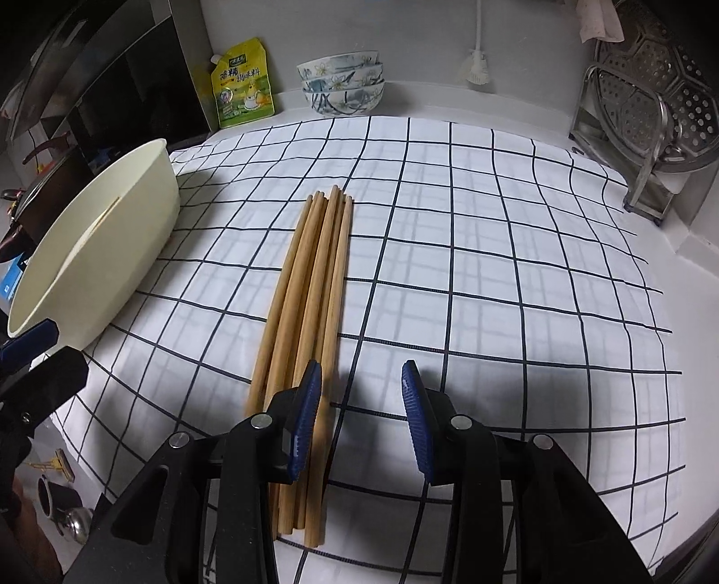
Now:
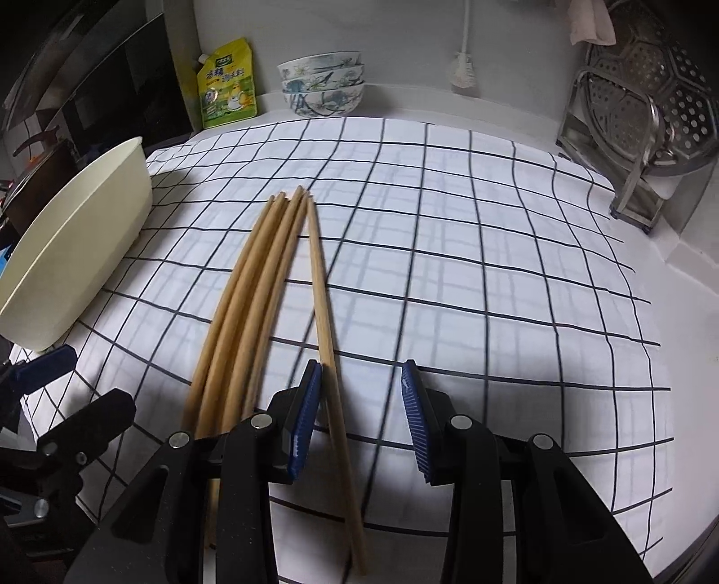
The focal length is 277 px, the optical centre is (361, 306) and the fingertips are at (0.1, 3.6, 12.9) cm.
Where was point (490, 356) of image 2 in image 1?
[526, 343]
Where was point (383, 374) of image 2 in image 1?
[435, 361]
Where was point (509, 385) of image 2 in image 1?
[542, 368]
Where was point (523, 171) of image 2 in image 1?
[542, 168]
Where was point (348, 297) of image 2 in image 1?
[399, 292]
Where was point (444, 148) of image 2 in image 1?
[468, 146]
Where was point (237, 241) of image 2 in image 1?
[280, 240]
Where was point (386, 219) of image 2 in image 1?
[423, 217]
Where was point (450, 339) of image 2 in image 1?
[492, 329]
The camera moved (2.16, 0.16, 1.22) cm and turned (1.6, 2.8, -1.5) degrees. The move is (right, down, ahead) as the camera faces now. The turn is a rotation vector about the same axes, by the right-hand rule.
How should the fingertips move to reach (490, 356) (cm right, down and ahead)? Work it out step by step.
Match in image 1: (526, 343)
Lens distortion: too large to triangulate
Depth ≈ 13.1 cm
Right of the camera ≈ 6.7 cm
Down from the camera ≈ 2.6 cm
From the fingertips = (right, down, depth) - fingertips = (6.7, 2.6, 13.1) - (0.1, 3.6, 12.9) = (6.6, -1.0, 0.2) cm
Between the fingers? no
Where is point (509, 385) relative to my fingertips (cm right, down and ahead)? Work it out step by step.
Match in image 1: (542, 368)
Lens distortion: too large to triangulate
Depth ≈ 12.1 cm
Right of the camera ≈ 7.5 cm
Down from the camera ≈ 4.0 cm
From the fingertips = (right, down, depth) - fingertips = (7.5, 4.0, 12.1) - (0.1, 3.6, 12.9) = (7.4, 0.4, -0.8) cm
Between the fingers? no
